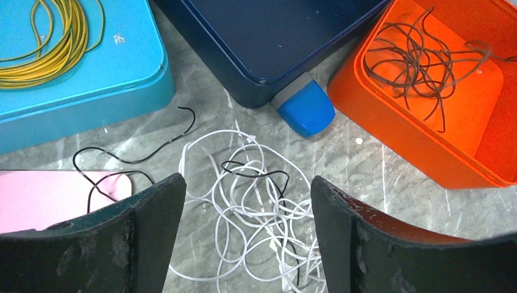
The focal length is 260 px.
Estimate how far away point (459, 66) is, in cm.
31.3
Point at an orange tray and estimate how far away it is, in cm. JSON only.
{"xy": [466, 157], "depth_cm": 22.3}
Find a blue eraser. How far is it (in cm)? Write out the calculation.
Location: (302, 104)
Opposite edges: (287, 122), (324, 91)
Apparent size = √((324 - 287)² + (122 - 91)²) = 48 px
Physical size ≈ 4.5 cm
Distance from the camera = focal length × physical size / apparent size = 260 × 4.5 / 48 = 24.4 cm
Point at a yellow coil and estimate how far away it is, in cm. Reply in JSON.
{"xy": [22, 75], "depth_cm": 20.6}
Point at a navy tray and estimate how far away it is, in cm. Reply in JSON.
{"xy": [261, 41], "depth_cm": 26.6}
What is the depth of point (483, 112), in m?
0.306
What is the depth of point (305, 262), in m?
0.233
